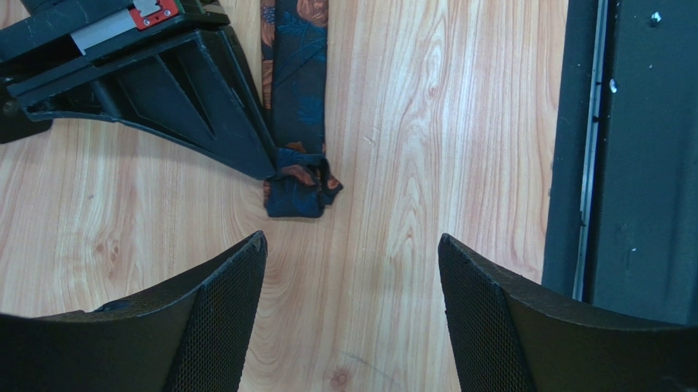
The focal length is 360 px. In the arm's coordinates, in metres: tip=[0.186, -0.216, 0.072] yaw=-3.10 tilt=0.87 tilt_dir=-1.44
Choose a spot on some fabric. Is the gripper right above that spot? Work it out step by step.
Fabric: pixel (301, 189)
Where the gripper would land: (364, 230)
Error right in the image ≈ -0.035 m
Error up in the image ≈ 0.023 m
Image right, in the arm's axes = (cos(yaw), sin(yaw)) = (cos(-3.10), sin(-3.10)) = (-0.999, -0.042)
Image up, in the arm's axes = (-sin(yaw), cos(yaw)) = (0.042, -0.999)
Move = error right × image right + error up × image up = -0.035 × (-0.999, -0.042) + 0.023 × (0.042, -0.999) = (0.036, -0.022) m
Target = tip + move = (0.186, -0.216) + (0.036, -0.022) = (0.222, -0.238) m
Length of the move = √(0.036² + (-0.022)²) = 0.042 m
Lined up (within 0.02 m)? 0.042 ≥ 0.02, so no
